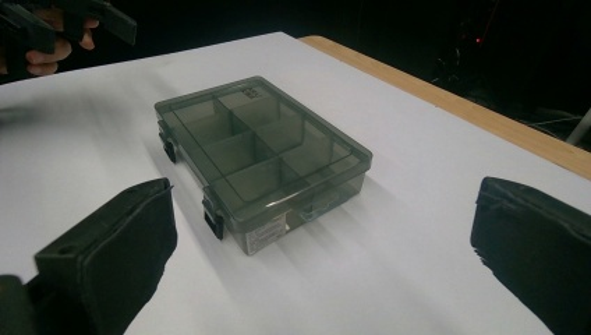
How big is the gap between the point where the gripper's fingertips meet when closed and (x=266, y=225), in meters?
0.123

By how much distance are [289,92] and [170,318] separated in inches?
13.25

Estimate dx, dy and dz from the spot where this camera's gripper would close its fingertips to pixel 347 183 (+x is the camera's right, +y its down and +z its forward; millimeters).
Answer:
(38, 8, 155)

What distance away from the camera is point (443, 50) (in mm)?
1516

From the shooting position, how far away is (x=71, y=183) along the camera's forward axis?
294 millimetres

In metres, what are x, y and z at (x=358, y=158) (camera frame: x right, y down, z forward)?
(0.057, -0.008, 0.271)

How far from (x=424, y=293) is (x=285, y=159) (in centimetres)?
14.9

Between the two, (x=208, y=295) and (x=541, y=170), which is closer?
(x=208, y=295)

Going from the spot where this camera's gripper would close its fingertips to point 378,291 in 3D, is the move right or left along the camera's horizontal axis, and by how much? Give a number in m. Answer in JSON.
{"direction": "right", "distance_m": 0.052}

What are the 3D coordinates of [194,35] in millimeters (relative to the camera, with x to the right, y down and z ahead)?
(-242, -317, 727)

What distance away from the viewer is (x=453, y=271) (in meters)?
0.232

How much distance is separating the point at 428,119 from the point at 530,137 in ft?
0.464

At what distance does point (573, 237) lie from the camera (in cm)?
6.2

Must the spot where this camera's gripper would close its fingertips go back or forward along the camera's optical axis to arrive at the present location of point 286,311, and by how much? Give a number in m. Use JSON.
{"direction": "forward", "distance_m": 0.094}

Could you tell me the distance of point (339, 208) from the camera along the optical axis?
0.279m

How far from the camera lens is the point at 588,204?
11.49 inches

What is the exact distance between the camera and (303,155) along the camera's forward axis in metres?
0.270

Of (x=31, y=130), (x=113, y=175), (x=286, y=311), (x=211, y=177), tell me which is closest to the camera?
(x=286, y=311)

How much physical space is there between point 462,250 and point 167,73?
1.554 feet

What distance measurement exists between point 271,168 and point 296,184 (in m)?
0.035

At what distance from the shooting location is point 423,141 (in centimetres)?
36.2

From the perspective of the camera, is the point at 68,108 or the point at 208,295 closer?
the point at 208,295

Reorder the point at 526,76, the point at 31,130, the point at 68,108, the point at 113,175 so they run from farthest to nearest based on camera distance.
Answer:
the point at 526,76 > the point at 68,108 > the point at 31,130 > the point at 113,175

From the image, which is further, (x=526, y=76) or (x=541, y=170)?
(x=526, y=76)

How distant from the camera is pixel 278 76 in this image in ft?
1.616

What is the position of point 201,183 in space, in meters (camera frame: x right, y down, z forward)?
(-0.080, 0.014, 0.259)

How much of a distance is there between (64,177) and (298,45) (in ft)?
1.526
